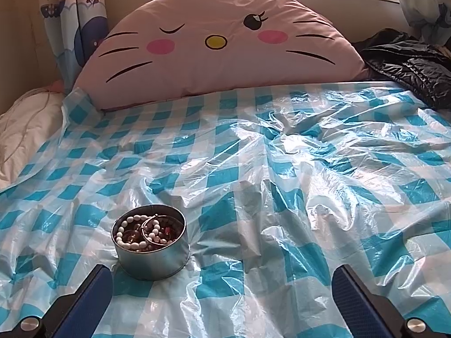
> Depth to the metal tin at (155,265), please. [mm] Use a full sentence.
The camera is separated from the metal tin at (155,265) by 308 millimeters.
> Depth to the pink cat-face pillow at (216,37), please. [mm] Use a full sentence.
The camera is separated from the pink cat-face pillow at (216,37) by 823 millimeters.
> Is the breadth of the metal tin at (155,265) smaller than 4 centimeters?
no
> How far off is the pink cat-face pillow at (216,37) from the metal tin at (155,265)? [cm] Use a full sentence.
distance from the metal tin at (155,265) to the pink cat-face pillow at (216,37) is roughly 80.5 centimeters
